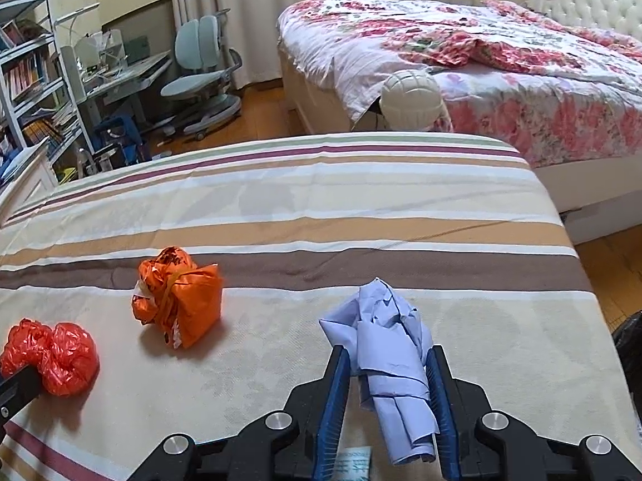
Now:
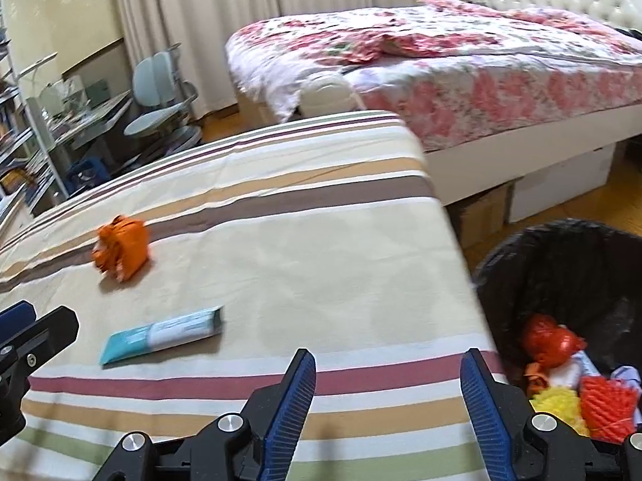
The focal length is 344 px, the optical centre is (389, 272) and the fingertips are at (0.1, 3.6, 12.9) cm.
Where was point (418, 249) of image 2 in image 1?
[593, 372]
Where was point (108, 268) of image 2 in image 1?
[156, 323]
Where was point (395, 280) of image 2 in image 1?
[576, 414]
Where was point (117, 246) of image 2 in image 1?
[172, 298]
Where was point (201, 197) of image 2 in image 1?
[288, 226]
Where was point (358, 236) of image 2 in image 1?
[530, 345]
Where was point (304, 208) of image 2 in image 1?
[453, 285]
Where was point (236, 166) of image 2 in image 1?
[332, 186]
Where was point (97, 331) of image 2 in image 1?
[147, 417]
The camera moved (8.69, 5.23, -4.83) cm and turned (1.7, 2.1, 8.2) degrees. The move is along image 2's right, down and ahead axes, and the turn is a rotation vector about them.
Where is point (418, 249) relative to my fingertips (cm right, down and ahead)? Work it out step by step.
Same point in image 1: (593, 372)
Lens distortion: too large to triangulate
Estimated depth ≈ 19.5 cm
Right of the camera = (x - centre x) · depth / focal length = (418 - 389) · 19.5 / 344 = 1.6 cm
Down from the camera = (y - centre y) · depth / focal length = (249 - 272) · 19.5 / 344 = -1.3 cm
From the fingertips = (right, down, depth) - fingertips = (1.6, -1.3, 19.5) - (0.1, 3.6, 12.9) = (1.5, -4.9, 6.6) cm
Between the fingers? no
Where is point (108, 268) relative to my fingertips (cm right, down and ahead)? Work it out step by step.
Same point in image 1: (156, 323)
Lens distortion: too large to triangulate
Estimated depth ≈ 19.2 cm
Right of the camera ≈ -20.9 cm
Down from the camera ≈ -0.3 cm
From the fingertips = (right, down, depth) - fingertips = (-20.9, -0.3, 19.2) - (0.1, 3.6, 12.9) = (-21.0, -3.9, 6.3) cm
Between the fingers? no
